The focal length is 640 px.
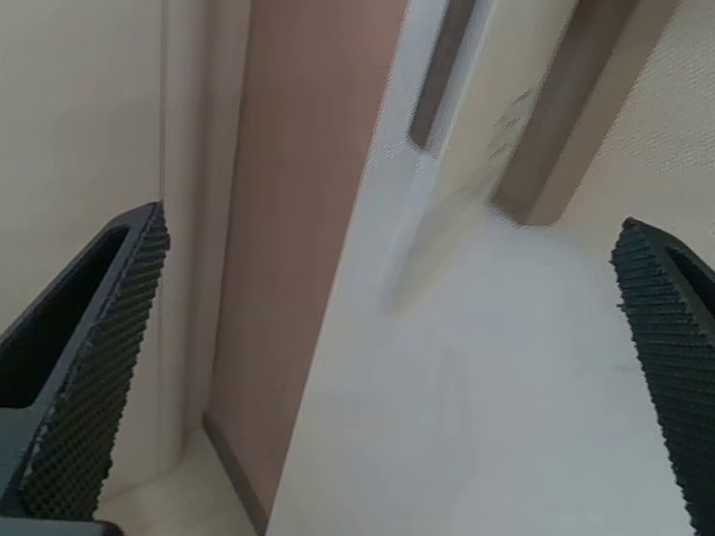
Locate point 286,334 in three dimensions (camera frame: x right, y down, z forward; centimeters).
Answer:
(-8.7, 8.0, 76.3)

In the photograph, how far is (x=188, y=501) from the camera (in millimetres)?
991

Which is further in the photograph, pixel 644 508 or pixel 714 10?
pixel 644 508

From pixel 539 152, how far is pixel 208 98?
0.500 meters

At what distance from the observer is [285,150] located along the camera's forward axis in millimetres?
654

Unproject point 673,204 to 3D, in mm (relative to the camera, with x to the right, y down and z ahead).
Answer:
(107, -22, 220)

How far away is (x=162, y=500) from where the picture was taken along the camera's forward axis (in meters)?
0.989

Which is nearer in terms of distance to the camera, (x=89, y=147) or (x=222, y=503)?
(x=89, y=147)

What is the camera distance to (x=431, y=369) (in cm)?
35.8

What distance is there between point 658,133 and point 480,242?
0.098 m

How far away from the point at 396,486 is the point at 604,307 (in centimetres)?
22.9

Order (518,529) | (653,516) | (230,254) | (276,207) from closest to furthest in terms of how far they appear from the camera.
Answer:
1. (653,516)
2. (518,529)
3. (276,207)
4. (230,254)

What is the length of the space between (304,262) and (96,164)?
231 mm

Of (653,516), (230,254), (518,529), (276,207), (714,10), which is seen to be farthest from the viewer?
(230,254)

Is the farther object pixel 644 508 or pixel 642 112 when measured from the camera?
pixel 644 508

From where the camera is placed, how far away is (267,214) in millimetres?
729

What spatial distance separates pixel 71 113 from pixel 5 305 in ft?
0.744

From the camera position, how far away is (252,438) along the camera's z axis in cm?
94.4

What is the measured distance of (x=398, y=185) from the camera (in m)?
0.327

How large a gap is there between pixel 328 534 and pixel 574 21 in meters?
0.464

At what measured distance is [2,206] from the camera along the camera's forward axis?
57.1 centimetres

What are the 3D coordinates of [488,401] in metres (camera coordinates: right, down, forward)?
(0.066, 0.069, 0.330)

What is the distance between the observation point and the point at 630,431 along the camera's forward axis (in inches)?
10.48
